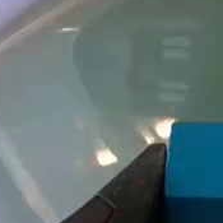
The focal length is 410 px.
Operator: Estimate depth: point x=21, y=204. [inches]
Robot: 6in.
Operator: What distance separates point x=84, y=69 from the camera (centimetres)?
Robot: 13cm.
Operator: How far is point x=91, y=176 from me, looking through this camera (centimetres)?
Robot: 14cm.
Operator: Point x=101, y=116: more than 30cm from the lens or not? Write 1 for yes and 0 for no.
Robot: 0
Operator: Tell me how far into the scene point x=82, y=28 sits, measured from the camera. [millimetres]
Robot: 122mm.
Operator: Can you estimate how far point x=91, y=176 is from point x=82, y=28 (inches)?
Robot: 2in.
